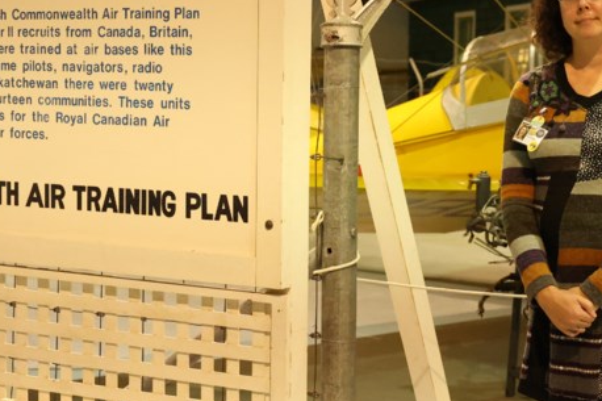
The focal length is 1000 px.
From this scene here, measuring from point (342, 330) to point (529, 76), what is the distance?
78 centimetres

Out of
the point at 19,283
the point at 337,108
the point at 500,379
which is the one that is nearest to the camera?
the point at 337,108

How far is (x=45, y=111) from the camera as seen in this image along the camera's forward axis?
2.22m

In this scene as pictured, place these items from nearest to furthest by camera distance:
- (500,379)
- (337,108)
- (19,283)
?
(337,108), (19,283), (500,379)

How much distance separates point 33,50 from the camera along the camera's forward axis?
2218 millimetres

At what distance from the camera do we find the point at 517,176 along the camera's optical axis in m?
2.23

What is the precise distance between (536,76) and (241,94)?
2.33 ft

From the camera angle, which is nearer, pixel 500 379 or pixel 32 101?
pixel 32 101

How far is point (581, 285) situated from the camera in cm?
208

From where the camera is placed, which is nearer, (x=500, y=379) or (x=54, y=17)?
(x=54, y=17)

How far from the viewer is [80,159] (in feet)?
7.19

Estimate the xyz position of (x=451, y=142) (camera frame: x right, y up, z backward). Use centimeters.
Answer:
(97, 37, -641)

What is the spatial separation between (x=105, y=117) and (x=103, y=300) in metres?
0.40

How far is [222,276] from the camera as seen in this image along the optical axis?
206 centimetres

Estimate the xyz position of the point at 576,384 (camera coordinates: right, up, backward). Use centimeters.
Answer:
(59, -39, -211)

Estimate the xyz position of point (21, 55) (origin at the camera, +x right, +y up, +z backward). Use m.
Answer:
(-0.61, 0.32, -2.23)

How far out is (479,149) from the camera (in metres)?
6.29

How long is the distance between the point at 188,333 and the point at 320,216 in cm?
38

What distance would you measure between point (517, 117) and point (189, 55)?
76cm

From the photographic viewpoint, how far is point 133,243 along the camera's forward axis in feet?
7.06

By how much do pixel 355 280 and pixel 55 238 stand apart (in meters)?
0.69

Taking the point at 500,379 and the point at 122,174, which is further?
the point at 500,379

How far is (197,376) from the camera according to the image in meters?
2.10
